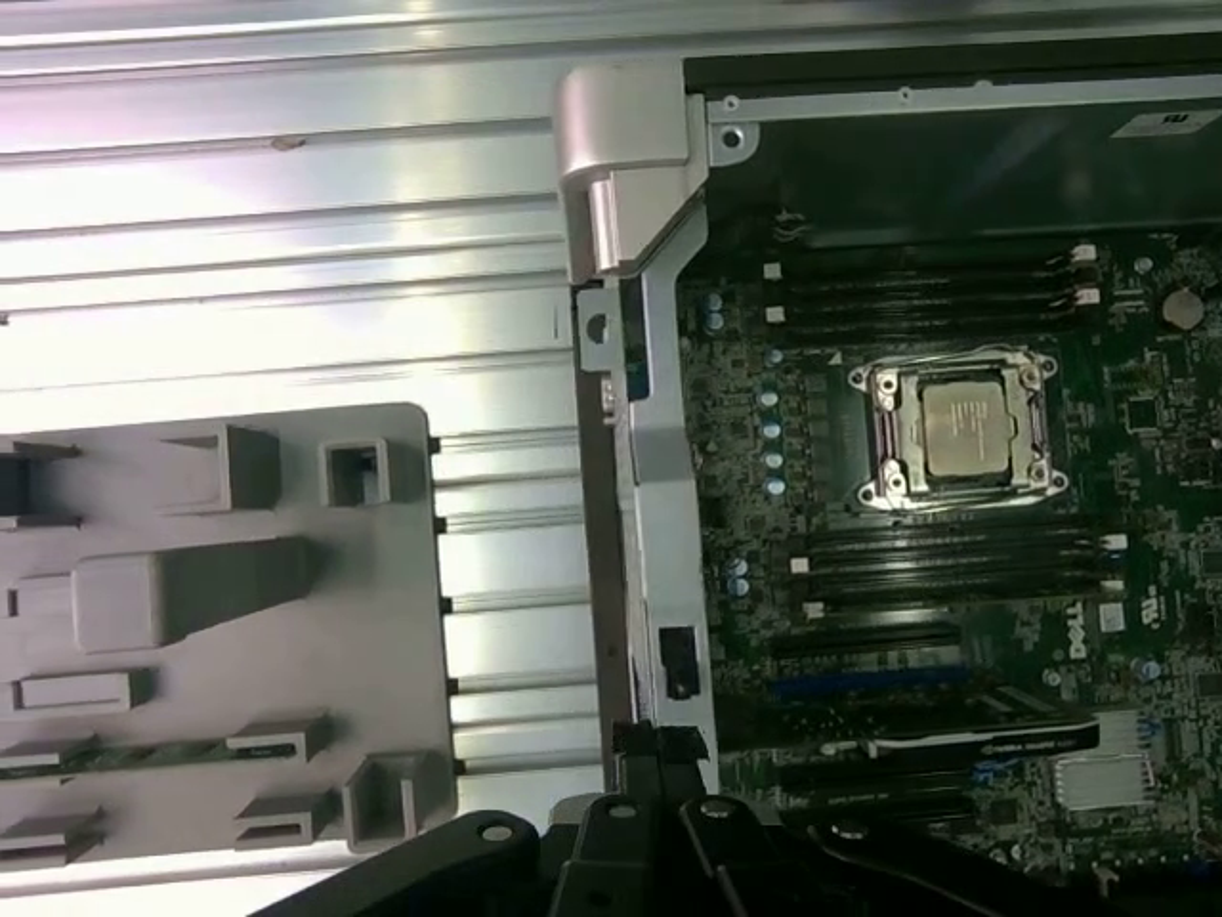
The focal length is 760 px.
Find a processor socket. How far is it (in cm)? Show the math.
Pixel: (961, 419)
Opposite edges: (874, 436), (1047, 423)
Apparent size = sqrt((1047 - 874)**2 + (436 - 423)**2) = 173 px
Real size ~ 8.5 cm
Distance from the camera = focal length * real size / apparent size = 760 * 8.5 / 173 = 37.3 cm
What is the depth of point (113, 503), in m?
0.363
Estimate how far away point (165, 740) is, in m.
0.360
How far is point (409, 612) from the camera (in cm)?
36.7
